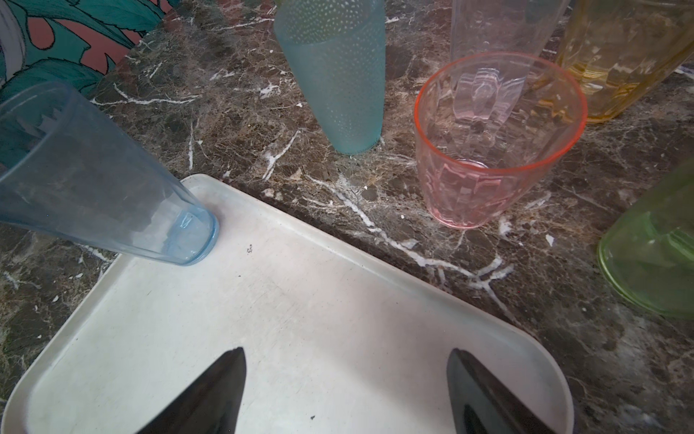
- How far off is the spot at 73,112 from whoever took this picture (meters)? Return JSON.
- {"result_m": 0.135}
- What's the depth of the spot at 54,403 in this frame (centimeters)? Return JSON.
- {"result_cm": 21.9}
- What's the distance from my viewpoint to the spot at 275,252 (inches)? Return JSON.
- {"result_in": 9.0}
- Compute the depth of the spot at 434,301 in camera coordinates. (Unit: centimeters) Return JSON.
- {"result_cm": 18.0}
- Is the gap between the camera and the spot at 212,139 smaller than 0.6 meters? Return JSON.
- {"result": true}
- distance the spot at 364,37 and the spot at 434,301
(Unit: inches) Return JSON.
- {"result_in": 6.9}
